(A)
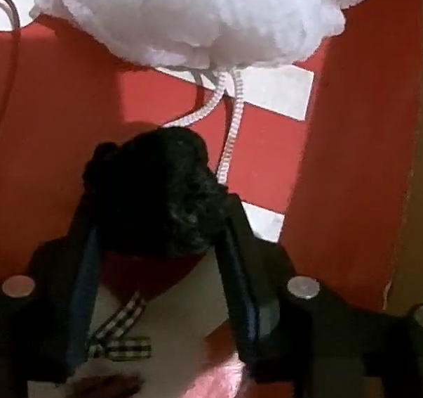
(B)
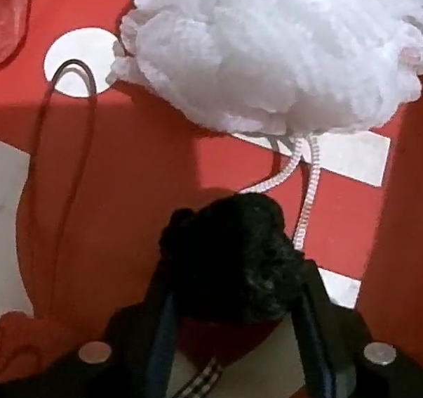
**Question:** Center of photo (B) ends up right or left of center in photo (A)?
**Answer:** Left

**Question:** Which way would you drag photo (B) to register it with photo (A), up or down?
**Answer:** Up

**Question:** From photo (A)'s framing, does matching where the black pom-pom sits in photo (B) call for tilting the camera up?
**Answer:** Yes

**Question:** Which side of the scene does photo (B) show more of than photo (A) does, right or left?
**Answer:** Left

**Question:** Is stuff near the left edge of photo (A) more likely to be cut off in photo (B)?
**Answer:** No

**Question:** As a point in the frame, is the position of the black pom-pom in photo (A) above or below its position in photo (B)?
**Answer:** Above

